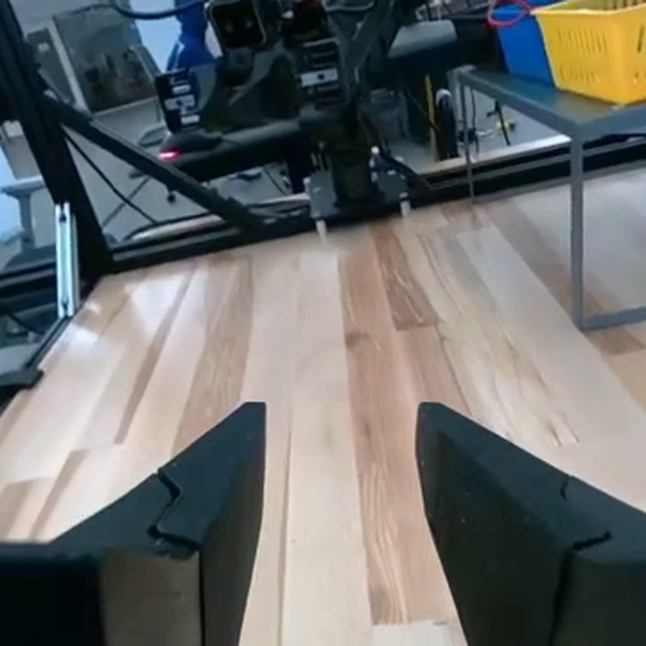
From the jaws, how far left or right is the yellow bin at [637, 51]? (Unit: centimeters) 19.7 right
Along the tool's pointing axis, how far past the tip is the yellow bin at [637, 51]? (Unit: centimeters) 28.2
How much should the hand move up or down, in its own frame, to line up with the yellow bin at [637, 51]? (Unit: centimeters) 8.9 up
